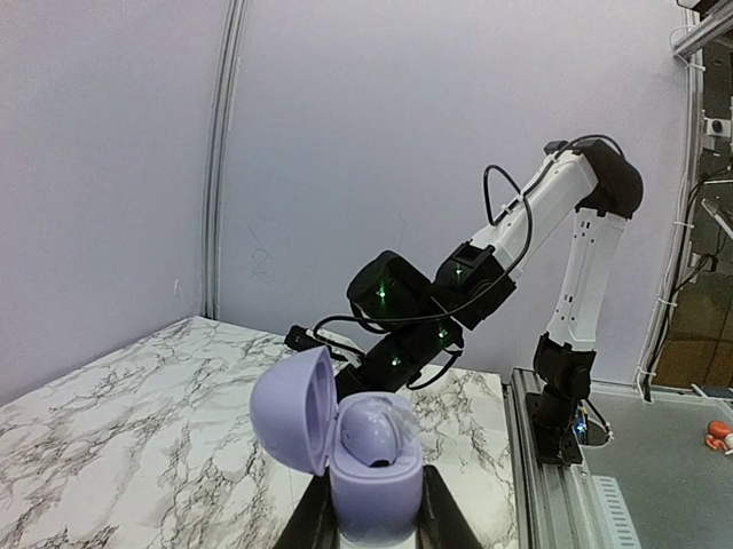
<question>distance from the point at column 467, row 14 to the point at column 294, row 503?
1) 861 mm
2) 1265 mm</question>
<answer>1)</answer>
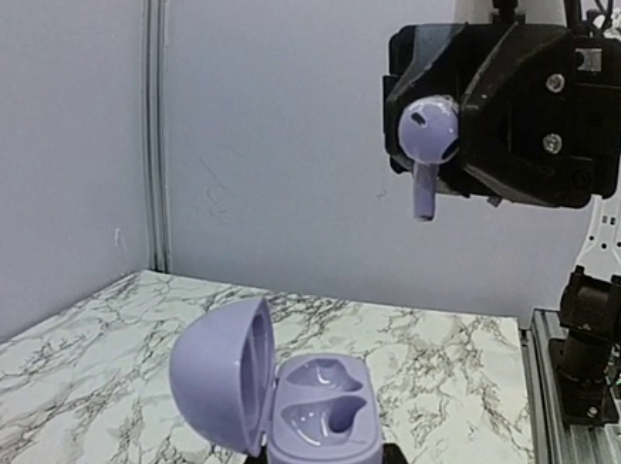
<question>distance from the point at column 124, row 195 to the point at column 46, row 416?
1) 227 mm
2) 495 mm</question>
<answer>2)</answer>
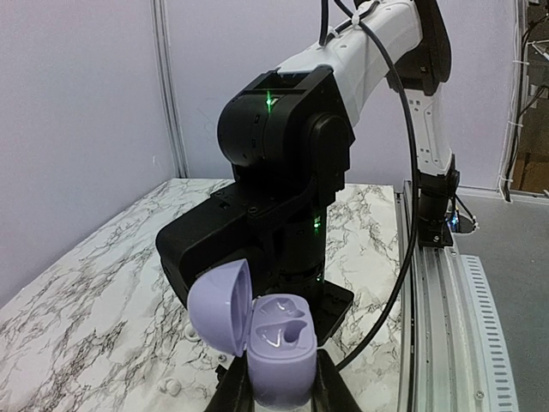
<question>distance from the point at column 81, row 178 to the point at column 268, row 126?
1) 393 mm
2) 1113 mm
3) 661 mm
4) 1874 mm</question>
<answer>3)</answer>
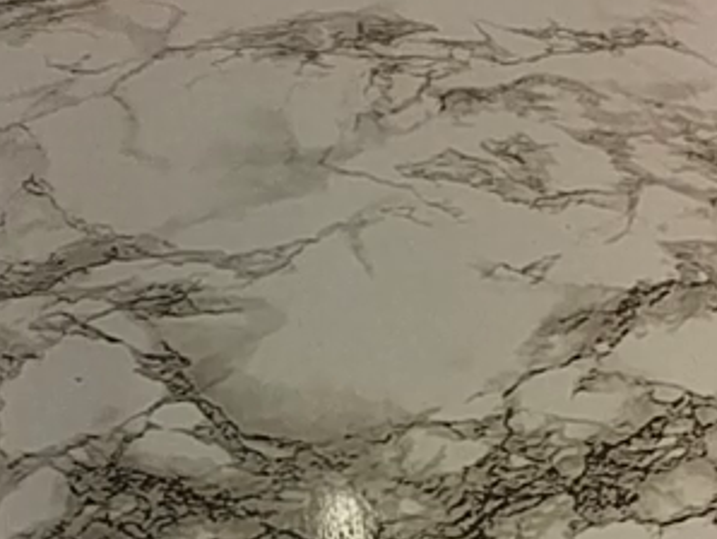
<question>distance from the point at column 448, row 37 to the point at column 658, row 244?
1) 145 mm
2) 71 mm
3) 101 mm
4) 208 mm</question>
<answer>1)</answer>
